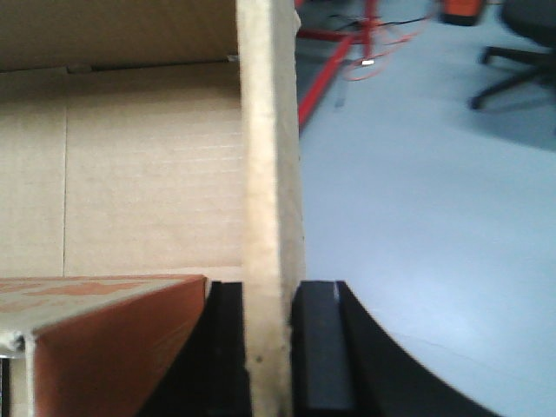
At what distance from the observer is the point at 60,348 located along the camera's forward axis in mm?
125

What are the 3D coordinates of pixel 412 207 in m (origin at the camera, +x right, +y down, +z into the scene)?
(0.379, 0.035, 1.220)

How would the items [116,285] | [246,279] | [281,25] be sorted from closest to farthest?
[246,279] → [281,25] → [116,285]

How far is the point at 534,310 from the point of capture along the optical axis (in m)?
1.144

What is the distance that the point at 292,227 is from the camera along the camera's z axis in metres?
0.119

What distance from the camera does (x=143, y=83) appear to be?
282 mm

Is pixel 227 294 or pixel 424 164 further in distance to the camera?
pixel 424 164

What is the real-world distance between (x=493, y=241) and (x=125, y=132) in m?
1.216

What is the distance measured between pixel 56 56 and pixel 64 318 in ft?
0.673

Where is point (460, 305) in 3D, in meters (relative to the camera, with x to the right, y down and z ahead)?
(0.443, 0.270, 1.058)

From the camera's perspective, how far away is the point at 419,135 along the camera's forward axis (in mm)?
1356

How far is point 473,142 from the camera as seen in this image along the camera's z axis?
1256mm

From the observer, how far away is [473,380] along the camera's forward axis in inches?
40.46

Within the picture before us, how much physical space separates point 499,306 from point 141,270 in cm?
114.7

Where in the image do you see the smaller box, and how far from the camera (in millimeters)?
(103, 330), 167 millimeters

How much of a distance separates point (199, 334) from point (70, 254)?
0.236 metres

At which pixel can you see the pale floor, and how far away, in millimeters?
(416,217), 1203 millimeters

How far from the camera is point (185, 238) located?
27.9 centimetres

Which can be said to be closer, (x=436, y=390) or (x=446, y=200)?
(x=436, y=390)

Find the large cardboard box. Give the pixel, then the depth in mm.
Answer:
(130, 175), 267 mm
